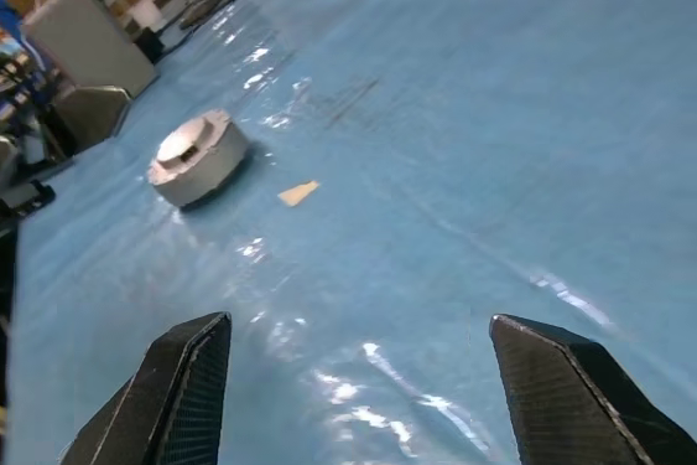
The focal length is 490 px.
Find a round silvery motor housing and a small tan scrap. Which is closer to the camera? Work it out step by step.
Round silvery motor housing: pixel (197, 158), depth: about 37.1 cm
Small tan scrap: pixel (296, 194), depth: about 33.5 cm
Depths: 33.5 < 37.1
Closer: small tan scrap
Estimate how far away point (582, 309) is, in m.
0.184
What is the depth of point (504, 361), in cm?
9.8
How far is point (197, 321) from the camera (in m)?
0.095
